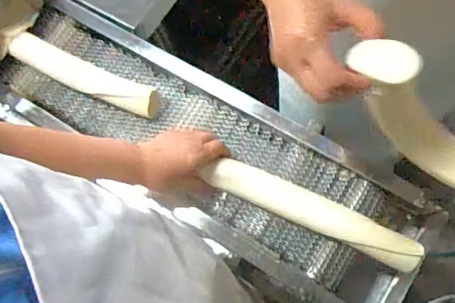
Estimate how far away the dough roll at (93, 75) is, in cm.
74.2
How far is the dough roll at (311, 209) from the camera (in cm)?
64.1
